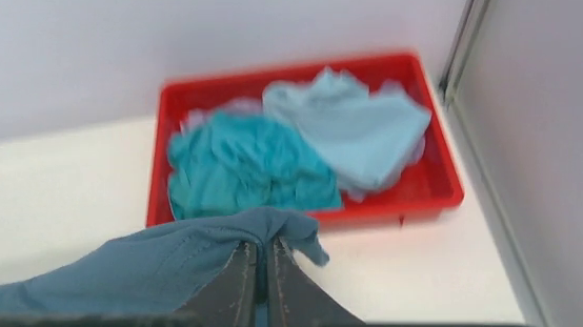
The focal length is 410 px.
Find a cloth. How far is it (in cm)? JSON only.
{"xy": [238, 163], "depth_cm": 61.4}
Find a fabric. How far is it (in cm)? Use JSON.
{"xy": [366, 135], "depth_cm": 58.3}
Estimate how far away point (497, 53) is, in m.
0.594
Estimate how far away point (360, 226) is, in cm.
60.4
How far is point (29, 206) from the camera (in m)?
0.717
